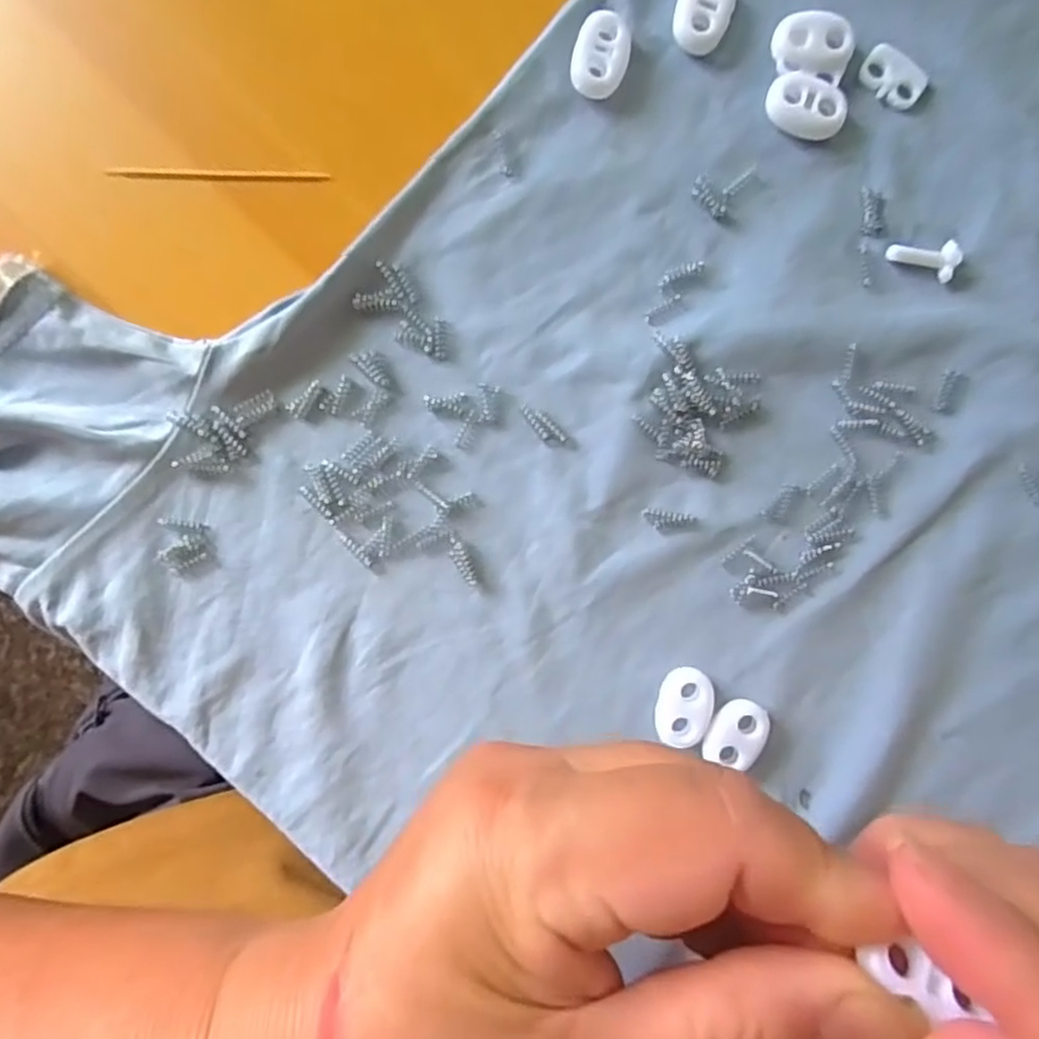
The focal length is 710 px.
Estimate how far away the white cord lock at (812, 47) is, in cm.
19.7
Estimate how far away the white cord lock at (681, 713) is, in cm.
20.1
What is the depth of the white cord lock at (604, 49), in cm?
19.6
